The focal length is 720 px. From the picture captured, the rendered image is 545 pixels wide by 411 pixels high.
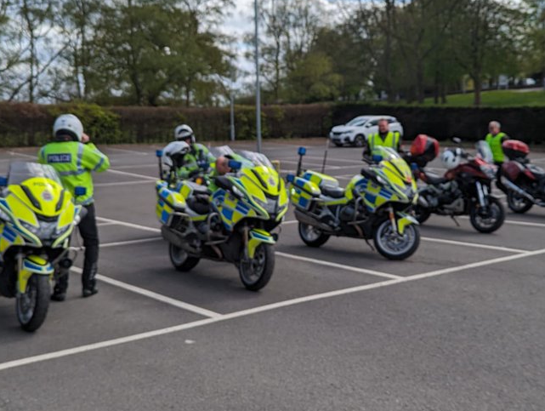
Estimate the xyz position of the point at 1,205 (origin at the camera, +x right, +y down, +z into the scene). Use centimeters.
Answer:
(-214, 0, 586)

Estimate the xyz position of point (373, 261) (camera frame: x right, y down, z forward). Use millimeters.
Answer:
(1199, 661, 8537)

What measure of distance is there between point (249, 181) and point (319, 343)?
2249 millimetres

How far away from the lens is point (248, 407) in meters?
4.19

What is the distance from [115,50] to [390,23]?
19227mm

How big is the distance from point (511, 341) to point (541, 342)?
214 millimetres

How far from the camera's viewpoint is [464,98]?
6509 cm

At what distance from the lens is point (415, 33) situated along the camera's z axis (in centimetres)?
4899

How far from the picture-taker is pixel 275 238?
712 centimetres

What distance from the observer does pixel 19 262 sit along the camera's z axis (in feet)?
18.8

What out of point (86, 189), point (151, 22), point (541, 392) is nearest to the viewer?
point (541, 392)

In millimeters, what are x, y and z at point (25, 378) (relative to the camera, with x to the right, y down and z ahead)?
(-1578, 1104, 4797)

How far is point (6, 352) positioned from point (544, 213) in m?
9.98

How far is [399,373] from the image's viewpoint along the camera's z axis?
4695 millimetres

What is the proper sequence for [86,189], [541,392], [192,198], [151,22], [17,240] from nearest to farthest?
[541,392]
[17,240]
[86,189]
[192,198]
[151,22]

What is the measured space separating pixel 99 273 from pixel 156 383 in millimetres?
3668

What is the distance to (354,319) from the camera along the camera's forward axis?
19.7 ft

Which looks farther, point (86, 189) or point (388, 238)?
point (388, 238)

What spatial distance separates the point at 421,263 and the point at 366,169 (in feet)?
4.36

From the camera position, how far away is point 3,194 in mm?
6077

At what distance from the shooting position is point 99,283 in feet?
24.9

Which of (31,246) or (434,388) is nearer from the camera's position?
(434,388)

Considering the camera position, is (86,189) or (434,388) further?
(86,189)
